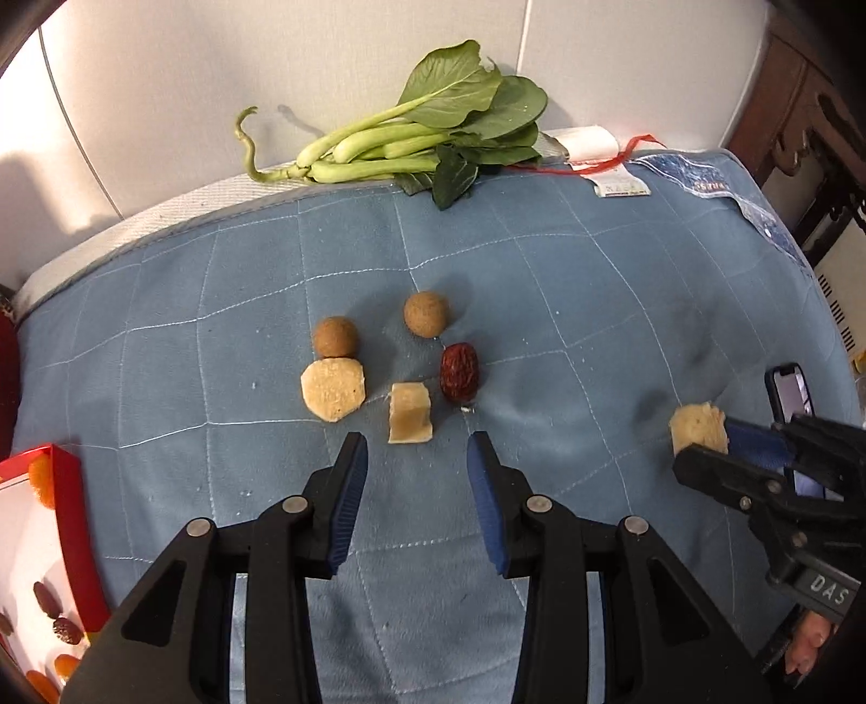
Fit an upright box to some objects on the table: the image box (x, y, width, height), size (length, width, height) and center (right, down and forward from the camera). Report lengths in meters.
1. brown round ball: [313, 316, 45, 42], [0.020, 0.018, 0.021], [-0.045, -0.004, 0.153] m
2. brown round ball: [404, 291, 45, 47], [0.021, 0.019, 0.017], [-0.003, -0.016, 0.162] m

